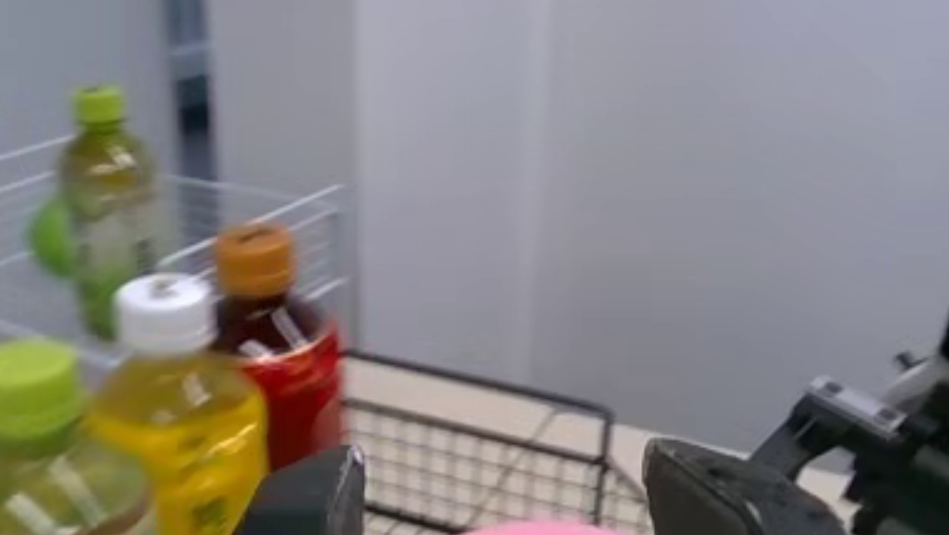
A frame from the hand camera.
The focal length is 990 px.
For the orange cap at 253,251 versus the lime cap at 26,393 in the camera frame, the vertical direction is up.
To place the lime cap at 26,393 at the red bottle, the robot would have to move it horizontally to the right in the image.
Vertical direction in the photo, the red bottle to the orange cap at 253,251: up.
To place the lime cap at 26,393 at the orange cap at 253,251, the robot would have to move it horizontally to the right in the image.
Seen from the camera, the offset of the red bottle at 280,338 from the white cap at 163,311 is 2.7 cm to the right, 0.6 cm down and 6.2 cm forward.
